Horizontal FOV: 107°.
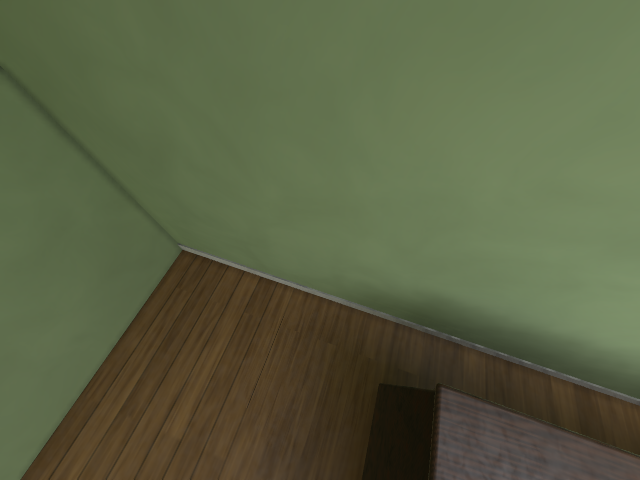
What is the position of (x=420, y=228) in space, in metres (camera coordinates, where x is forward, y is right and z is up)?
(0.794, 0.335, 0.038)

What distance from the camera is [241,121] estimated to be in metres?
0.66

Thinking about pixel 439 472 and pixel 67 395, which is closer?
pixel 439 472

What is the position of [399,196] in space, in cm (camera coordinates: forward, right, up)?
(70.5, 23.5, 12.9)

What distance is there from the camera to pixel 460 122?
0.48 m

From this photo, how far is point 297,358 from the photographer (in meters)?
1.58

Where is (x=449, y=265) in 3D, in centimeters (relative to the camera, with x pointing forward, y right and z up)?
(92.0, 50.0, -9.8)

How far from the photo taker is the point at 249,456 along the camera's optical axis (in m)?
1.33

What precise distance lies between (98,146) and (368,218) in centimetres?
118.5

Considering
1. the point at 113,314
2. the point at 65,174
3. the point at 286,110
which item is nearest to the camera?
the point at 286,110

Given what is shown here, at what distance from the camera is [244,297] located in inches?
69.47

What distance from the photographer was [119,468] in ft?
4.22

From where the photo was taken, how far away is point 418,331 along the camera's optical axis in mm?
1693

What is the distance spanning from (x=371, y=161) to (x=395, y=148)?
0.239 ft

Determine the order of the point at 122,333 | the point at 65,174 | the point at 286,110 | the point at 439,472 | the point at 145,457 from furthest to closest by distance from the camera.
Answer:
the point at 122,333 → the point at 145,457 → the point at 65,174 → the point at 439,472 → the point at 286,110

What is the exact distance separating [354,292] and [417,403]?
27.04 inches

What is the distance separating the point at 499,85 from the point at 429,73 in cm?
11.9

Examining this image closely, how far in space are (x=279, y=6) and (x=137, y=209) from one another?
1466 millimetres

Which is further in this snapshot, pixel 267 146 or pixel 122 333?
pixel 122 333

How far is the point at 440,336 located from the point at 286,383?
108.7cm

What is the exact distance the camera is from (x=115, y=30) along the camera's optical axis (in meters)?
0.56

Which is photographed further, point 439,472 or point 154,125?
point 154,125

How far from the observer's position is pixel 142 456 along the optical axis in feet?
4.31
